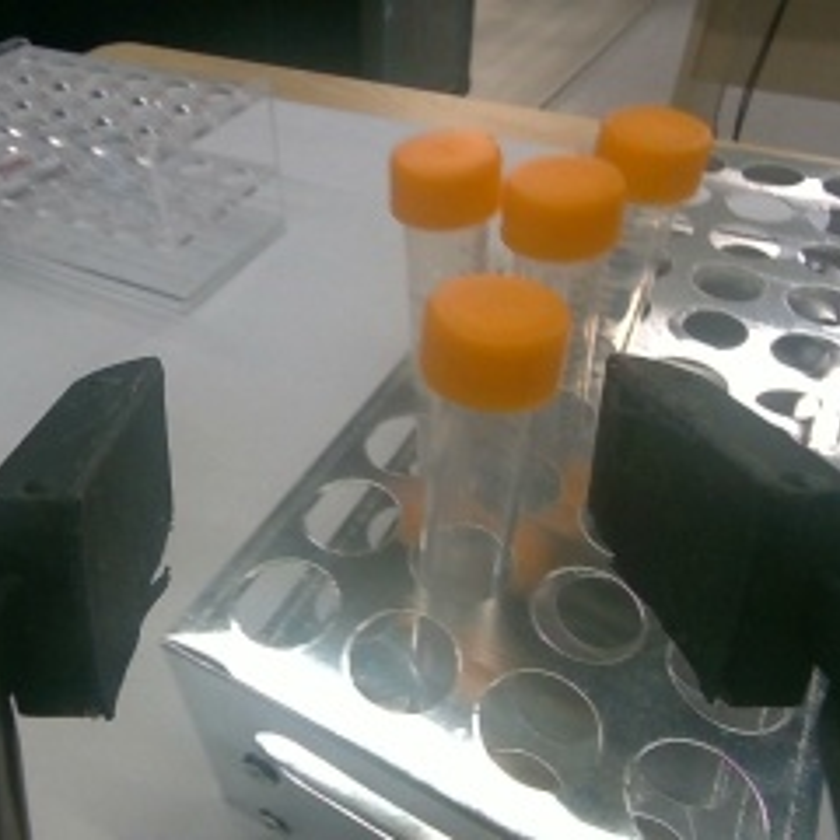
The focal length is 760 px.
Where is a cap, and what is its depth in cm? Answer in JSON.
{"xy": [561, 187], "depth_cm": 13.0}
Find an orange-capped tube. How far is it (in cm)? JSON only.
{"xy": [495, 327], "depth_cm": 10.3}
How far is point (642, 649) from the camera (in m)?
0.13
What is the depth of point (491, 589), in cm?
13.7
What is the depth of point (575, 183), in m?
0.13
